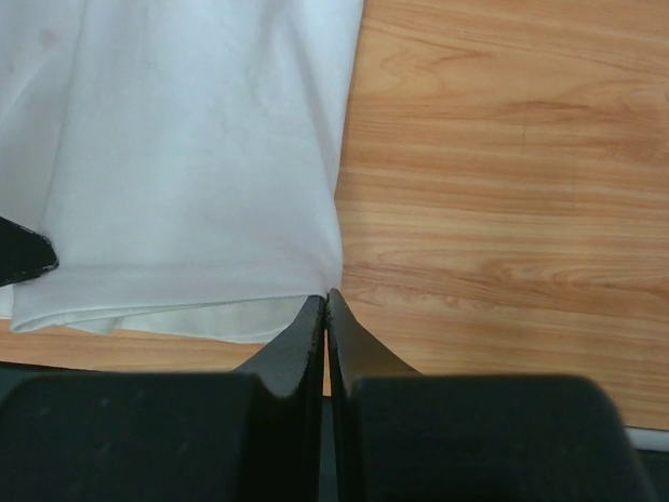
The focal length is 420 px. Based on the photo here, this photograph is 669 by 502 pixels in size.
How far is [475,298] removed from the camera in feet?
0.719

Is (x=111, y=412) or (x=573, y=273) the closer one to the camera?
(x=111, y=412)

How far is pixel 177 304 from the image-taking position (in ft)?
0.551

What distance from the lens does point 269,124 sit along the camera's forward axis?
7.59 inches

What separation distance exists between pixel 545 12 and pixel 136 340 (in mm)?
274

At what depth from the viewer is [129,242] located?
17.1 cm

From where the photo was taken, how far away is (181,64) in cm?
18.7

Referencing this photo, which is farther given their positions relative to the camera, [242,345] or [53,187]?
[242,345]

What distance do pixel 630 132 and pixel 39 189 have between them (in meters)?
0.305

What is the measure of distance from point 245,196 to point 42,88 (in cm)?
12.3

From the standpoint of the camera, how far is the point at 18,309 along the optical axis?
0.507 ft

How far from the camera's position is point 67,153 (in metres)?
0.173

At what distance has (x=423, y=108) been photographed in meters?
0.218

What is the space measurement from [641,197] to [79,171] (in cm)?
27.4

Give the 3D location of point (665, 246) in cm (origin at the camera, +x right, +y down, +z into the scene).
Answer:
(17.7, -0.3, 22.2)

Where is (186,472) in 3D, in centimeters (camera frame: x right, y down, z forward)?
(-1.1, 1.6, 3.0)

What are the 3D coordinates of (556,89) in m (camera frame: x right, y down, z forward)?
(0.117, -0.086, 0.220)

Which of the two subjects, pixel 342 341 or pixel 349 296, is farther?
pixel 349 296

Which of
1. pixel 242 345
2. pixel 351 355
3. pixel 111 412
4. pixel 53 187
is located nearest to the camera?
pixel 111 412

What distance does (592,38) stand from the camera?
0.221 meters

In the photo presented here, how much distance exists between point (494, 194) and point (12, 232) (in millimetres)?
212

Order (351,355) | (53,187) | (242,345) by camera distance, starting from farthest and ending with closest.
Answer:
(242,345)
(53,187)
(351,355)

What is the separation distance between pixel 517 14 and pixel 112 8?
7.92 inches
